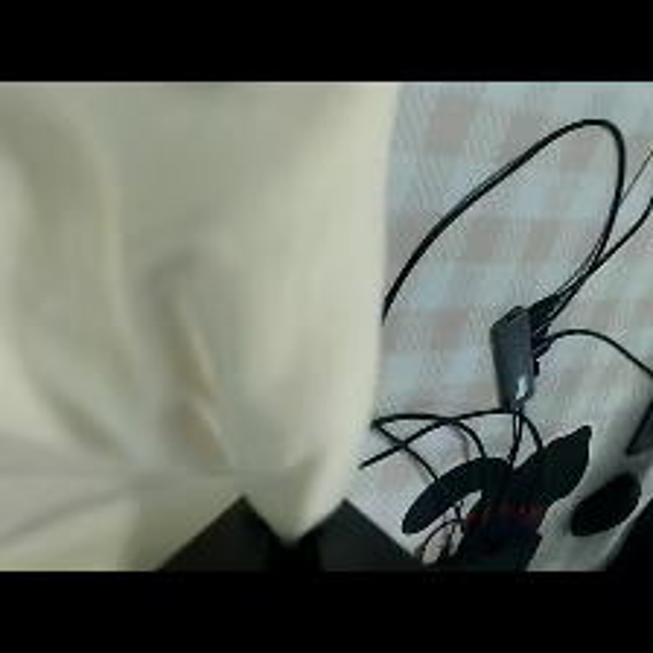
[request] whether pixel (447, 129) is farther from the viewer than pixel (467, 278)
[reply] no
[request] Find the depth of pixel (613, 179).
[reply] roughly 545 millimetres
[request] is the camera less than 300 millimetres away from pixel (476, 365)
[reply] no
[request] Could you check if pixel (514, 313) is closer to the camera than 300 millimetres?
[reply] no
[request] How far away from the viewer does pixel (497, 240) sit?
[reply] roughly 492 millimetres
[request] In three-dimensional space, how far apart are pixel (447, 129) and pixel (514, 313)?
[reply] roughly 182 millimetres
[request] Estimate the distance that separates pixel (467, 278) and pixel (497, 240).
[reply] roughly 35 millimetres
